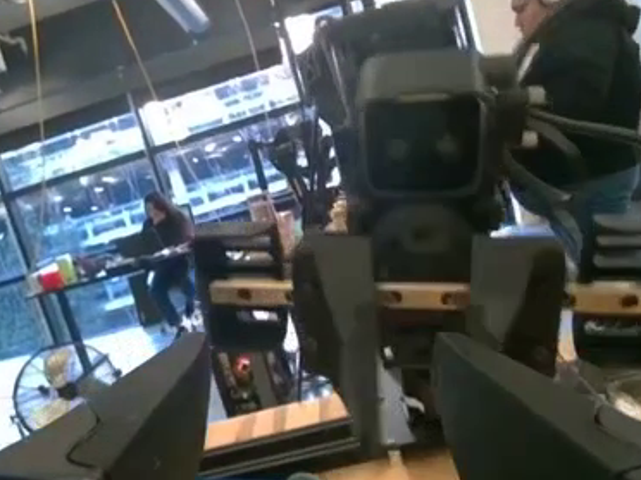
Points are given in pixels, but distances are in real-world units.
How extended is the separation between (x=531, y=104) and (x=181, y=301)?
3.904 metres

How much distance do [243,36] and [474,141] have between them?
4156 millimetres

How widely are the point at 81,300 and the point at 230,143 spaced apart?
1597mm

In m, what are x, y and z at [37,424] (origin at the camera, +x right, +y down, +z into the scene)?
(-1.595, 1.037, 2.985)

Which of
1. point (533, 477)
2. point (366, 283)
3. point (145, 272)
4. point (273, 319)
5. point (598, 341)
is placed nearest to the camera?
point (533, 477)

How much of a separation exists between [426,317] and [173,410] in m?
0.157

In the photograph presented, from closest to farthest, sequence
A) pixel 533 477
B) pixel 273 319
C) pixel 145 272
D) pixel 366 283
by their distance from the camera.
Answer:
pixel 533 477 → pixel 366 283 → pixel 273 319 → pixel 145 272

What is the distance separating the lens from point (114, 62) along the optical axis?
13.517 feet

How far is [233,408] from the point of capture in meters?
2.439

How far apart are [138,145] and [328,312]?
14.043 feet

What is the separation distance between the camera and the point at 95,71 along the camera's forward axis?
13.553ft

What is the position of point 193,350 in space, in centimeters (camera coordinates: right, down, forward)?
(-2.1, 1.9, 9.2)

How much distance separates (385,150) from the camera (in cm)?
21.4

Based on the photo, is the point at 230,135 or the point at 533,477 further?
the point at 230,135

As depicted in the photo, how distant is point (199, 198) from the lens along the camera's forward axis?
4176mm

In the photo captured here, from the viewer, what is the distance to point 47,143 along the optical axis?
421.7 centimetres

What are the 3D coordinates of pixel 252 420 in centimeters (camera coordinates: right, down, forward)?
(-9.0, 23.8, 72.2)

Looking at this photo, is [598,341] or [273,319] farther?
[273,319]

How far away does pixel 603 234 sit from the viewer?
207 millimetres

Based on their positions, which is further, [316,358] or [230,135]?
[230,135]

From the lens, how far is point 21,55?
13.572 feet

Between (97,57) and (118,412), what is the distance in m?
4.593

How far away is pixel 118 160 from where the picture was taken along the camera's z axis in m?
4.200
